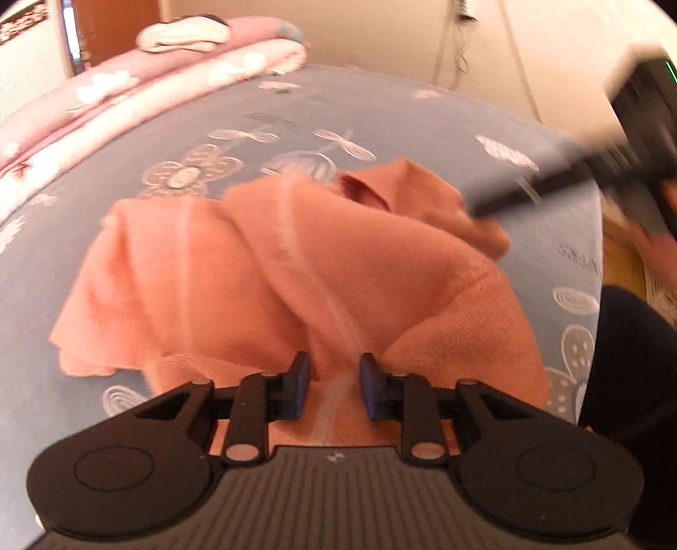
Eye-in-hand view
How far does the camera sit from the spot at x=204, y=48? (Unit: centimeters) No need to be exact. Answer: ~63 centimeters
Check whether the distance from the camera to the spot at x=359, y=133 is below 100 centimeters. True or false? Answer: True
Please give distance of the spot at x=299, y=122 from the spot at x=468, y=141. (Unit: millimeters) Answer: ~316 millimeters
